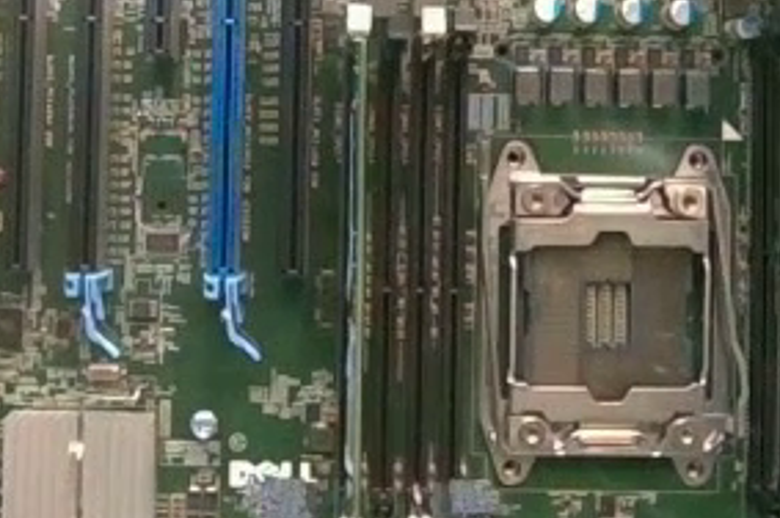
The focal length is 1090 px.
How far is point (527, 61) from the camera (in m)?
0.336
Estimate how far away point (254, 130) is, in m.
0.334
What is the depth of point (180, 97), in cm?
33.4
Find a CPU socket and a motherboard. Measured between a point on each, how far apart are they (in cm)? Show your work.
CPU socket: at (607, 354), depth ~ 33.0 cm
Motherboard: at (343, 183), depth ~ 33.3 cm
Gap across the image ~ 9.6 cm
Depth gap = 33.3 - 33.0 = 0.3 cm
Total distance = sqrt(gap across the image**2 + depth gap**2) = sqrt(9.6**2 + 0.3**2) = 9.6 cm
